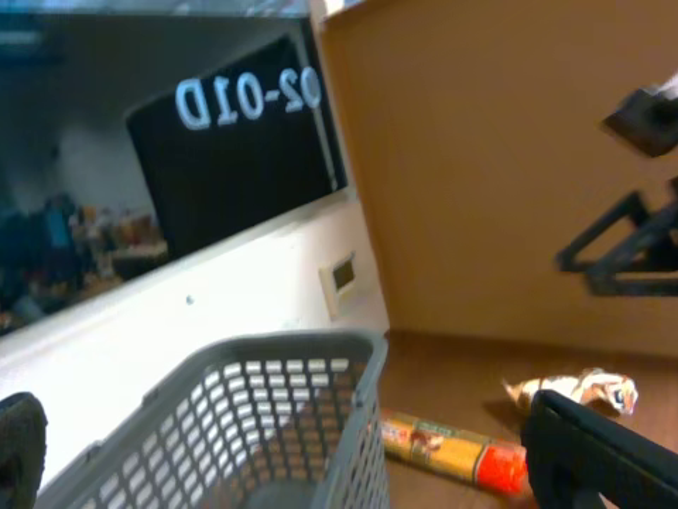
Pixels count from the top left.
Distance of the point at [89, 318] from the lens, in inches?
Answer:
25.6 in
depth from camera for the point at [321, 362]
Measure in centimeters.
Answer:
69.8 cm
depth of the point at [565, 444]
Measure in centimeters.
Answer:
7.8 cm
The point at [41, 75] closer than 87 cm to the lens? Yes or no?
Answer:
yes
